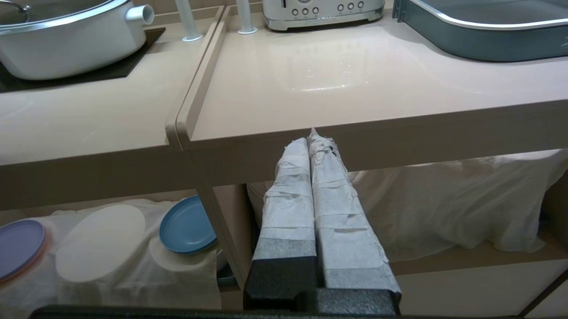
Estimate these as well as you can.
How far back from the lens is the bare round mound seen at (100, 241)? 31.5 in
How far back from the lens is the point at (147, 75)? 23.8 in
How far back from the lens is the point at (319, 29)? 28.3 in
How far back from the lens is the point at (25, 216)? 38.5 in
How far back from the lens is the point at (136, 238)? 31.0 in
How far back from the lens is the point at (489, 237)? 29.3 in
